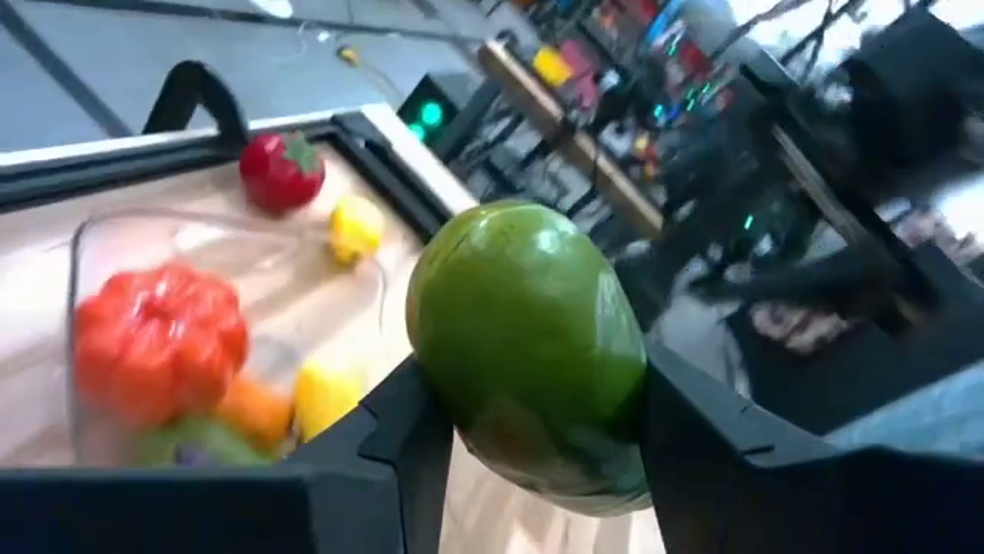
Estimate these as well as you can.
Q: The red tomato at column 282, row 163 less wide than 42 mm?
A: No.
